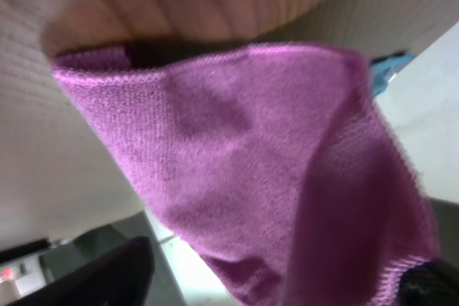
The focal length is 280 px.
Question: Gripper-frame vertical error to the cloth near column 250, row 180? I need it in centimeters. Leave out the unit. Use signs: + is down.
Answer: 2.3

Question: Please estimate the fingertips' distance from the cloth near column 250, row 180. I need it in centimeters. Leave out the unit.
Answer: 8.6

